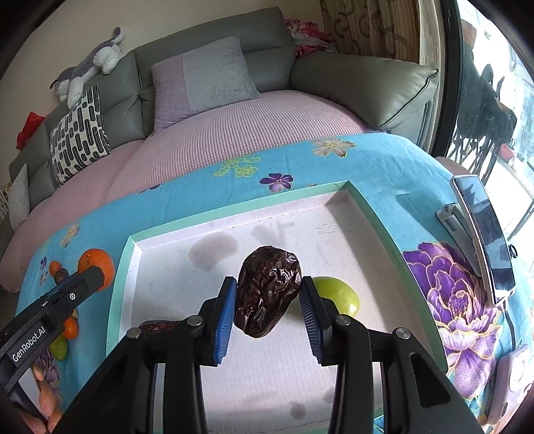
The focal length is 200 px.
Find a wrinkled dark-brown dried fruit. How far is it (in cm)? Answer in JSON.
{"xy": [269, 274], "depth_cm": 10.9}
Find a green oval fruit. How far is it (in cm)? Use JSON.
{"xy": [332, 288], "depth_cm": 13.9}
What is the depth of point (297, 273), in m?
0.114
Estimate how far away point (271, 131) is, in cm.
41.1
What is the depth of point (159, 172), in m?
0.400
